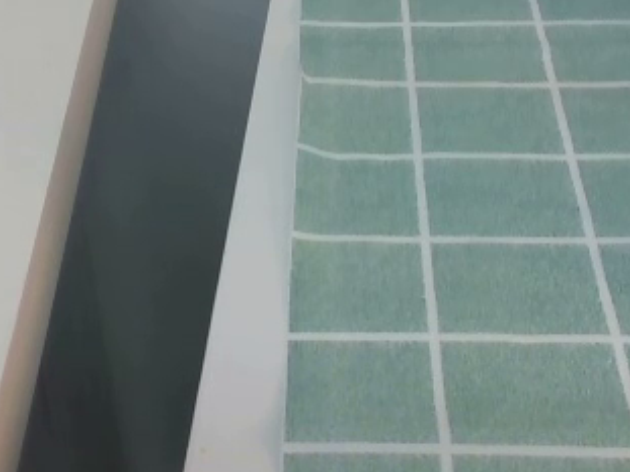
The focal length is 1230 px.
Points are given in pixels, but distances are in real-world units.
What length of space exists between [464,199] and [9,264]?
0.15 meters

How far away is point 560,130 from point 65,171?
0.594 ft

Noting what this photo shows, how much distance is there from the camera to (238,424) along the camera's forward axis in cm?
34.2

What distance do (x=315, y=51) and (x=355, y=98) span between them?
1.42 inches

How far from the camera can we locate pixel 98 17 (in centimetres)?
53.5

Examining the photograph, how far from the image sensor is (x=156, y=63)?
2.461ft

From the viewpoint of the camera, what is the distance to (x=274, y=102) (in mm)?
462

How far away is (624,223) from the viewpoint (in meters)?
0.41

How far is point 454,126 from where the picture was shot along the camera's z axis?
17.70 inches

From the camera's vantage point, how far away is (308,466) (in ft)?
1.08

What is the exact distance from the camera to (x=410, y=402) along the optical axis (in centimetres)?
34.8

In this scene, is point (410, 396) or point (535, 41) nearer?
point (410, 396)

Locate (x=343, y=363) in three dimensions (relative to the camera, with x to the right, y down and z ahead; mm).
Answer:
(8, 37, 358)

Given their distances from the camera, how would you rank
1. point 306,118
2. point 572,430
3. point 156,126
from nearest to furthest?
1. point 572,430
2. point 306,118
3. point 156,126

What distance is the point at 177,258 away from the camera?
844mm

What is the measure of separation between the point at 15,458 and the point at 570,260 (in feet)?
0.59

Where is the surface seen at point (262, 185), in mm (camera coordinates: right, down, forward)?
(-18, -18, 424)

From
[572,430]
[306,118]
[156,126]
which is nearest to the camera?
[572,430]

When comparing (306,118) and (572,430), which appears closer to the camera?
(572,430)

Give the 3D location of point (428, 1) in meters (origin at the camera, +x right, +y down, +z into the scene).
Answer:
(0.048, -0.099, 0.518)

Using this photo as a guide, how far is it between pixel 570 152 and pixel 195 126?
1.247 feet

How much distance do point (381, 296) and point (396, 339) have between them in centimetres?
1.9

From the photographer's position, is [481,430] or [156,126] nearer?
[481,430]
